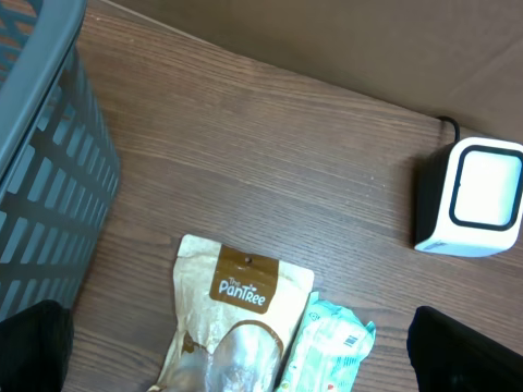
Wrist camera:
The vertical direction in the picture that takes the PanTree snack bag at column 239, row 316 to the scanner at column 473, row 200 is up.
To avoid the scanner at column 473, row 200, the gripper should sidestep left.
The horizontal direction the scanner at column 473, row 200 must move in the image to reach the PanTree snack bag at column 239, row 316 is left.
